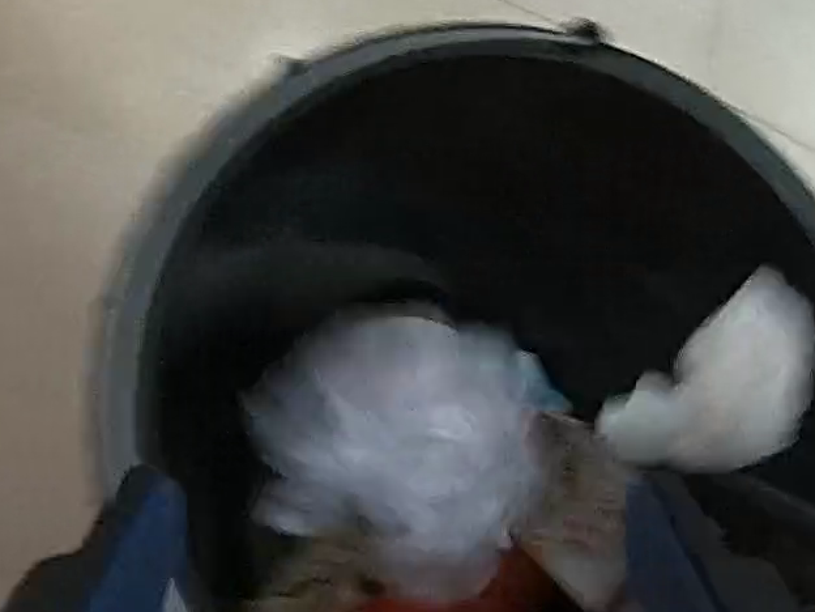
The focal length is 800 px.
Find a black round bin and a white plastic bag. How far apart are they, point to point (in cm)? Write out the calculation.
Black round bin: at (558, 191), depth ≈ 31.8 cm
White plastic bag: at (391, 421), depth ≈ 32.1 cm
Offset across the image ≈ 11.5 cm
Depth offset = 32.1 - 31.8 = 0.3 cm
Distance = √(offset across the image² + depth offset²) = √(11.5² + 0.3²) = 11.5 cm
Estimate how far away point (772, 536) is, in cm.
14.9
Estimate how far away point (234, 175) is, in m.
0.220
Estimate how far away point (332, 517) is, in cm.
33.5
